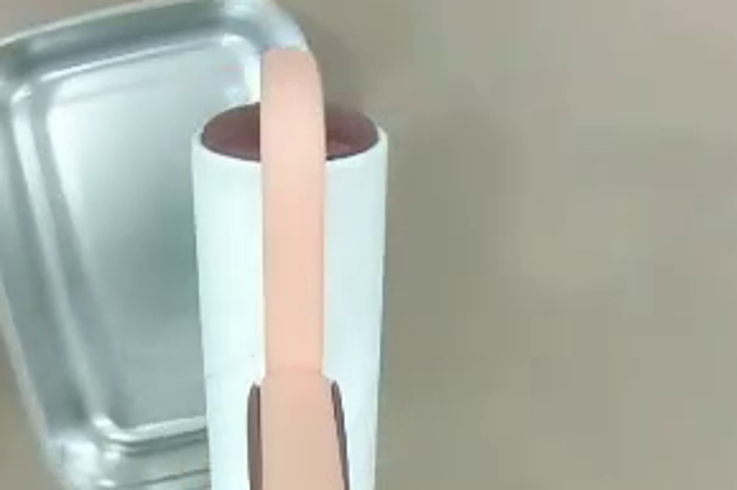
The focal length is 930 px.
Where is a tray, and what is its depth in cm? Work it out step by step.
Position in the image: (80, 113)
Opposite edges: (45, 456), (142, 4)
Apparent size = √((142 − 45)² + (456 − 4)²) = 462 px
Actual size ≈ 17.0 cm
Distance from the camera = focal length × actual size / apparent size = 930 × 17.0 / 462 = 34.2 cm
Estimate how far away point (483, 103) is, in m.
0.386
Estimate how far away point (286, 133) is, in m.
0.179
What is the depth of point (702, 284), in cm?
41.9
